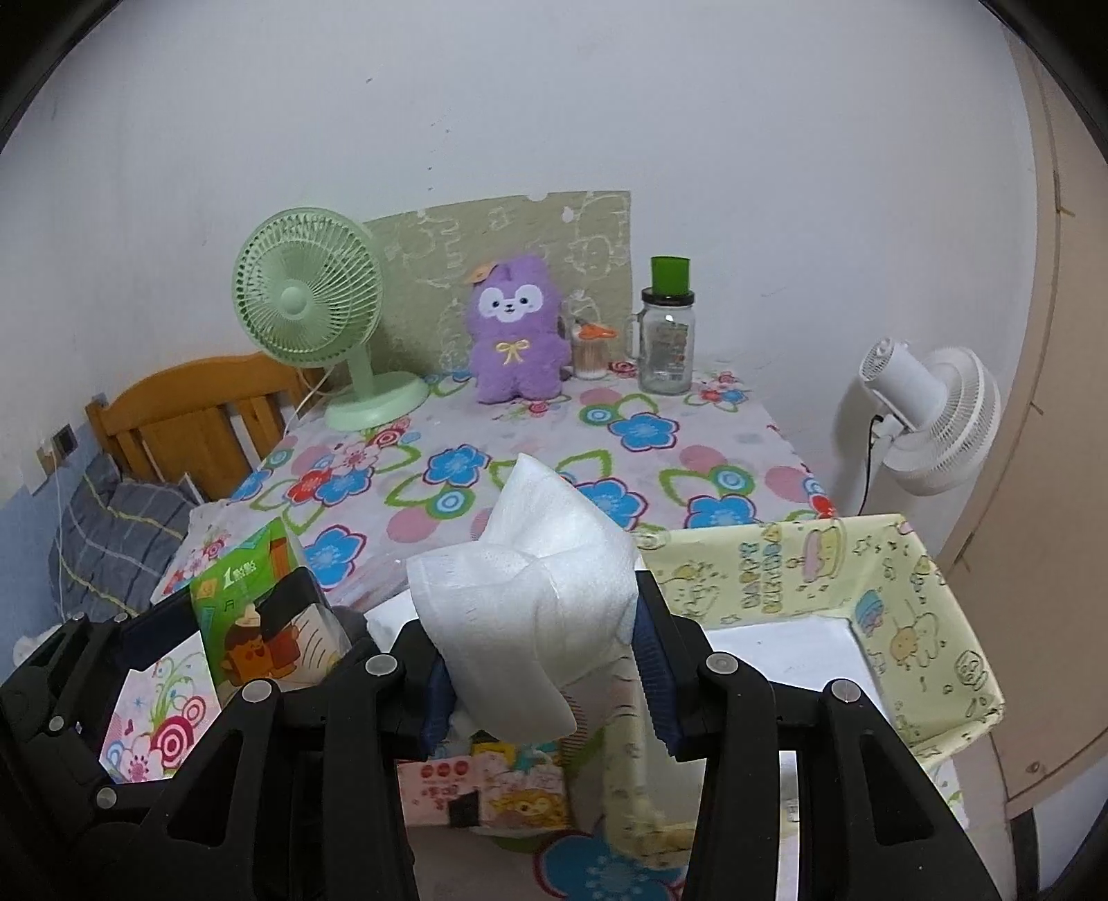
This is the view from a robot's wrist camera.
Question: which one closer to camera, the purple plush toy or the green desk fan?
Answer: the green desk fan

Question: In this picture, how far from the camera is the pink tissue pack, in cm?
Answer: 17.5 centimetres

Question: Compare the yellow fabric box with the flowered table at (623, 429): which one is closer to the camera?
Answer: the yellow fabric box

